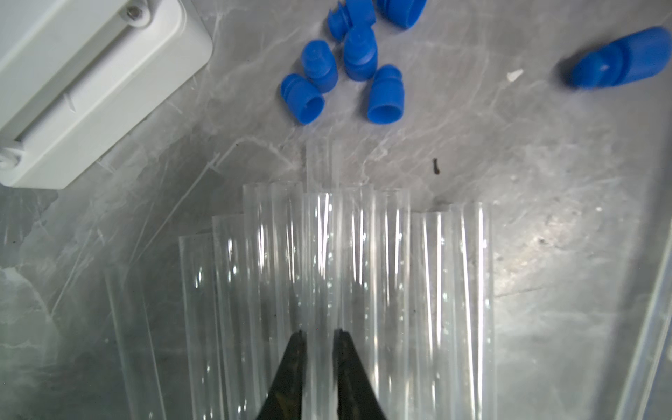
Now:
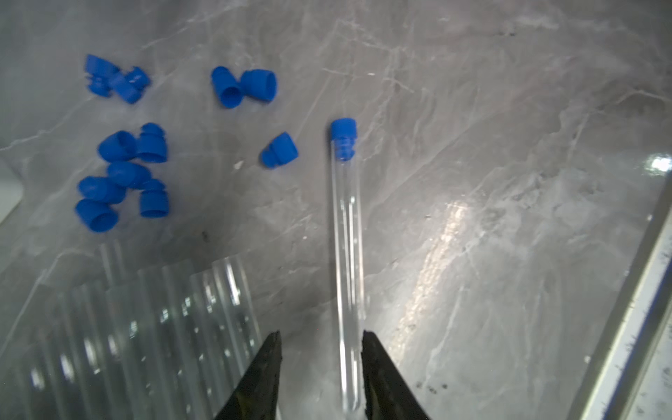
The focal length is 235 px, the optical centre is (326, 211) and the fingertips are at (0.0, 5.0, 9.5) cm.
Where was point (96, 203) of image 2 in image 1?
[309, 82]
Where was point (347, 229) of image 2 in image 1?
out of view
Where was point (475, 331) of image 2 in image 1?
out of view
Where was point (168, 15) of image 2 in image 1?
out of view
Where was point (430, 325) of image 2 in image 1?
out of view
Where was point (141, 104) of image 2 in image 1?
out of view
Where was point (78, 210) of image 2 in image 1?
[282, 88]
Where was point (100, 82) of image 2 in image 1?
out of view
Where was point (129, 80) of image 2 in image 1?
out of view
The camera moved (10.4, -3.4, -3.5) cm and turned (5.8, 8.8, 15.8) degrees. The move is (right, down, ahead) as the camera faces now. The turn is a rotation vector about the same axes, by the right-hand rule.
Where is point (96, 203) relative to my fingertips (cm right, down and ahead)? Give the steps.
Match in image 1: (309, 82)
Lens distortion: small
With the camera's turn undone = (309, 82) rotated by (-5.8, -8.8, -15.8) degrees = (243, 122)
Shift in x = 243 - 96 = 147 px
Pixels from centre = 243 - 326 = -83 px
Depth = (focal length · move right - pixels from centre · move ahead) / shift = (235 · 10.4 - (-83) · (-3.5)) / 147 = (2444 - 290.5) / 147 = 2153.5 / 147 = 14.6 cm
Right of the camera = (x - centre x) · depth / focal length = (96 - 326) · 14.6 / 235 = -14.3 cm
Down from the camera = (y - centre y) · depth / focal length = (203 - 211) · 14.6 / 235 = -0.5 cm
From the fingertips = (right, down, depth) - fingertips = (-14.3, -0.5, 14.6) - (0.0, 5.0, 9.5) = (-14.3, -5.5, 5.1) cm
Would the fingertips close on that exact spot? no
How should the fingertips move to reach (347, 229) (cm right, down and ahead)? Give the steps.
Match in image 1: out of view, so can't triangulate
Depth ≈ 14.4 cm
Right of the camera = (x - centre x) · depth / focal length = (347 - 326) · 14.4 / 235 = 1.3 cm
Down from the camera = (y - centre y) · depth / focal length = (229 - 211) · 14.4 / 235 = 1.1 cm
From the fingertips = (right, down, depth) - fingertips = (1.3, 1.1, 14.4) - (0.0, 5.0, 9.5) = (1.3, -3.9, 4.9) cm
Would the fingertips close on that exact spot? no
